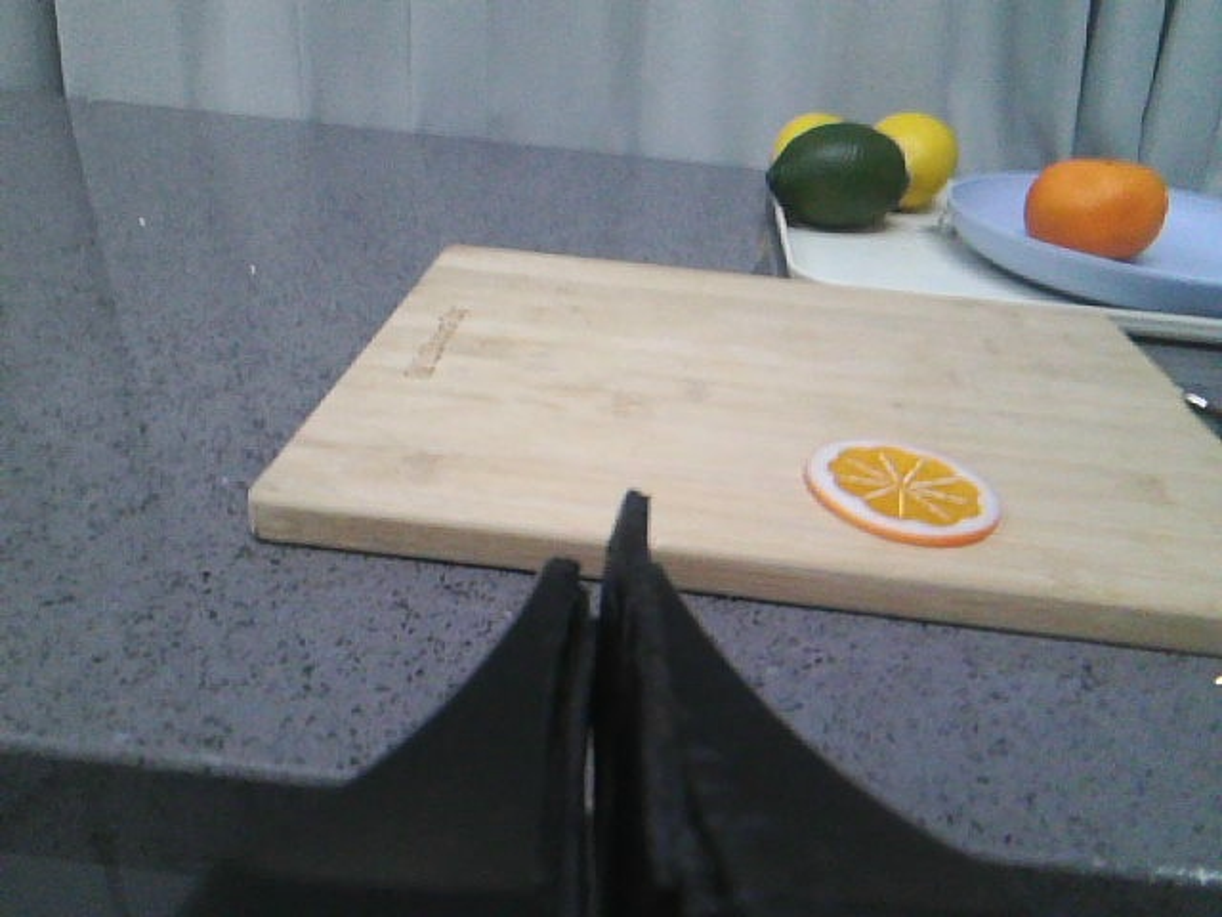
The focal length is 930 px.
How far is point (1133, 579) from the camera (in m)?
0.27
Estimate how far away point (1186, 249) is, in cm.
61.3
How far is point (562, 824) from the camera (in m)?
0.07
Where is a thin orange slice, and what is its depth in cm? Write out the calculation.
Pixel: (909, 495)
Endpoints: (807, 474), (1000, 513)
Size in the image = sqrt((1000 - 807)^2 + (513 - 474)^2) = 197 px
Actual size ≈ 5.8 cm
Distance = focal length * actual size / size in the image = 930 * 5.8 / 197 = 27.4 cm
